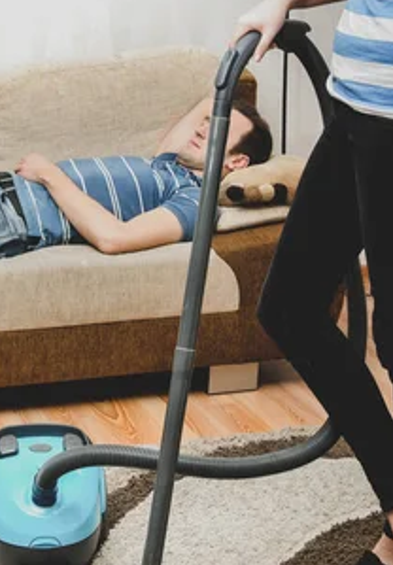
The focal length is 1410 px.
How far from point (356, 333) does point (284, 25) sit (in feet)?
1.70

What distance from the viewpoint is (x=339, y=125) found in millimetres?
2015

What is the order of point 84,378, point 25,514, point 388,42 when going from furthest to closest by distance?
1. point 84,378
2. point 25,514
3. point 388,42

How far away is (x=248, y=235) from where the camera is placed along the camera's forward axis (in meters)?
3.24

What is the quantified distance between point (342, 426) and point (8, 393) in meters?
1.32

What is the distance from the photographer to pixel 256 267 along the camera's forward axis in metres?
3.20

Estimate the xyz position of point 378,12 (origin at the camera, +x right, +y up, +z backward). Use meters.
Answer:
(0.25, 0.37, -1.90)

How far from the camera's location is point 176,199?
10.6 feet

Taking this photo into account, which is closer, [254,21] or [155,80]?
[254,21]

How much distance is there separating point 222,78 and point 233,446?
1.11m

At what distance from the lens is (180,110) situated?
3.57 m

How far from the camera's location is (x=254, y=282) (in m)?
3.21

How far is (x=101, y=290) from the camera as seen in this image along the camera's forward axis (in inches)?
121

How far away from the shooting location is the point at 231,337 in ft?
10.6

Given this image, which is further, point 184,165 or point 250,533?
point 184,165

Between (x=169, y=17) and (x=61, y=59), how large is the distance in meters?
0.36

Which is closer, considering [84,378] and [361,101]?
[361,101]

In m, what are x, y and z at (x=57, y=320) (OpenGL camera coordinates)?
(-0.30, -0.08, -3.06)

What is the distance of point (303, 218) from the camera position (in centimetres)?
207

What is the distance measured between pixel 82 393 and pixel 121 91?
78 cm

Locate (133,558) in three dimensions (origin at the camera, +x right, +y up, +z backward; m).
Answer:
(-0.11, -0.46, -2.41)

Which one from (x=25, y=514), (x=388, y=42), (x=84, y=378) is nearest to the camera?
(x=388, y=42)

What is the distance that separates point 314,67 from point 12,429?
2.74ft
